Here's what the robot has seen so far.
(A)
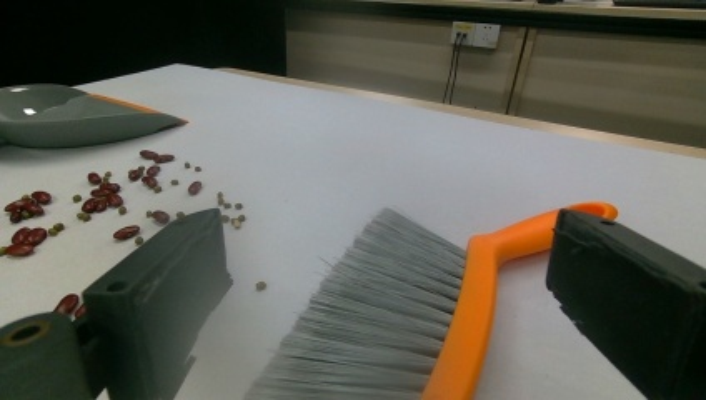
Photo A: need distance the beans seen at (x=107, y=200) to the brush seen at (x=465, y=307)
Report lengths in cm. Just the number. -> 24.6
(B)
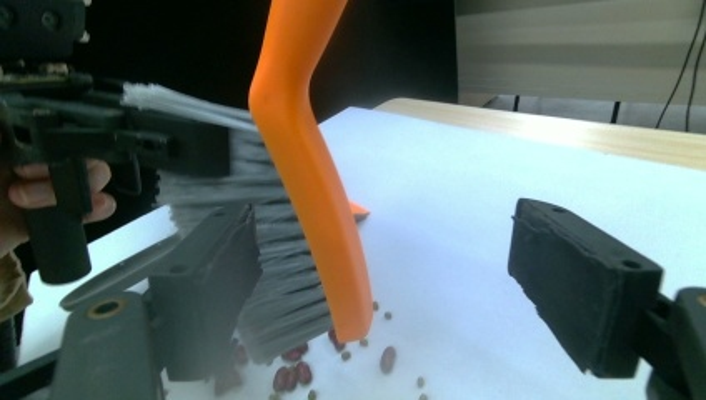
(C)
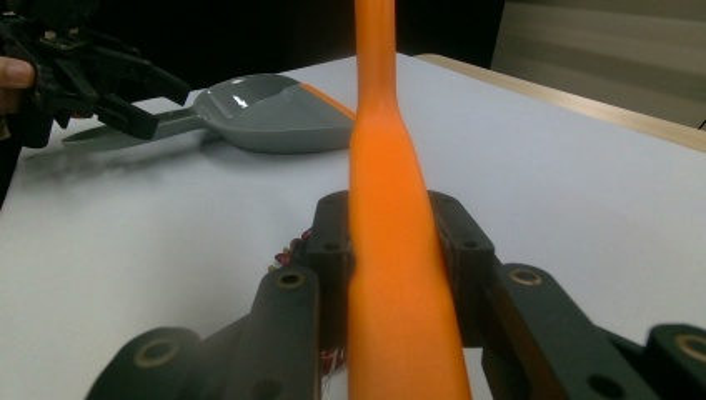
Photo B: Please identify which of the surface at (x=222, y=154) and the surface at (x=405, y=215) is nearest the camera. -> surface at (x=222, y=154)
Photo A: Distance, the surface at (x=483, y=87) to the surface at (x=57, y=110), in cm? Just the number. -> 135.5
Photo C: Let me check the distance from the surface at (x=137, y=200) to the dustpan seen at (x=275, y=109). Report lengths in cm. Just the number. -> 18.1
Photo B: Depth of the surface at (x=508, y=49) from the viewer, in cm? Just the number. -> 137.8
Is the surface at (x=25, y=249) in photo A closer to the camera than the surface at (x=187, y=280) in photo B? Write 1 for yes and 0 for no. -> 0
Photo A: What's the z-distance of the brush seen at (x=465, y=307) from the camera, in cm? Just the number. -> 15.3
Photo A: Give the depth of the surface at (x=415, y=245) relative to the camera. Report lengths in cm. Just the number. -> 21.8
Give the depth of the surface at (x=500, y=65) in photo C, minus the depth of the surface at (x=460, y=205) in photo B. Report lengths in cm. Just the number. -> 120.1
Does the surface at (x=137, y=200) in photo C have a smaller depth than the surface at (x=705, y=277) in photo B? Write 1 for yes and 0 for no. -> 0
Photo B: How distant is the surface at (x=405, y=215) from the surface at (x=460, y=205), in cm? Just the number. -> 5.0
